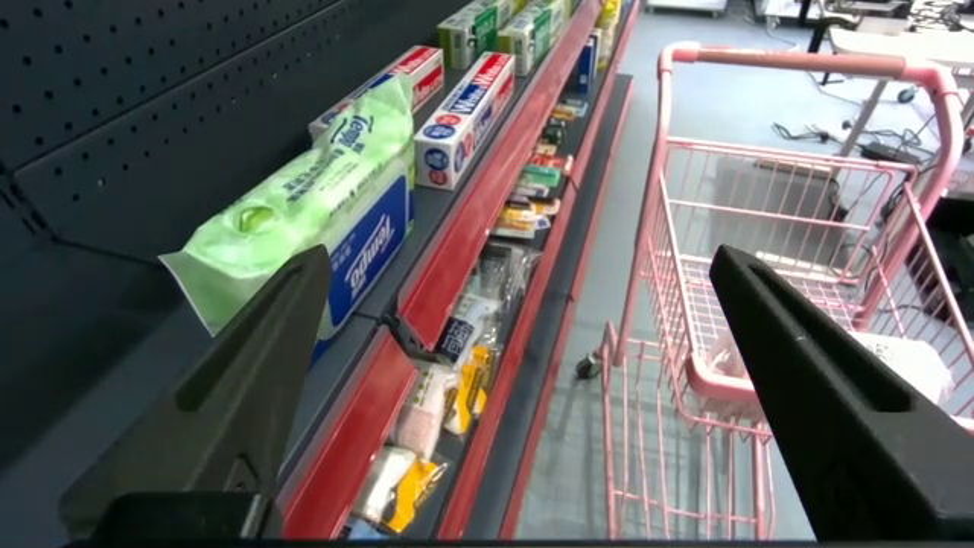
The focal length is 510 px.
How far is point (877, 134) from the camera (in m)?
2.307
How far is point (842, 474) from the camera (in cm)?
8.2
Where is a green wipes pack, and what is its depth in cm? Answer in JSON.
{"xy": [332, 200], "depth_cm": 26.3}
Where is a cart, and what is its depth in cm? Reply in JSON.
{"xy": [667, 451], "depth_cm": 123.1}
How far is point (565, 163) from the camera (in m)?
1.230
